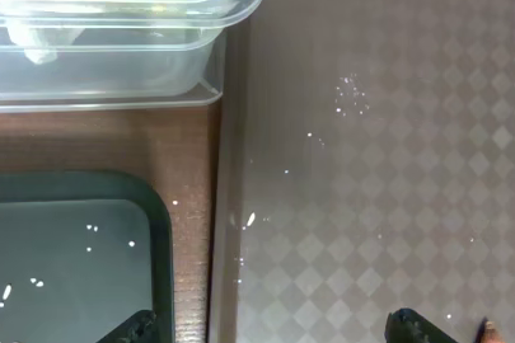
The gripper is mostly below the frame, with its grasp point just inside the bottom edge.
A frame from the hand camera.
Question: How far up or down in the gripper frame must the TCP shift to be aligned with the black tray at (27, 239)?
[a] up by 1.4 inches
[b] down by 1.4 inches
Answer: [b]

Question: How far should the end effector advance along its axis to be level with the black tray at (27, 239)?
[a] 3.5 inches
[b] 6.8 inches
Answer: [a]

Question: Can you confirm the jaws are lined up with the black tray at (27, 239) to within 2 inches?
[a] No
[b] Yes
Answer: [a]

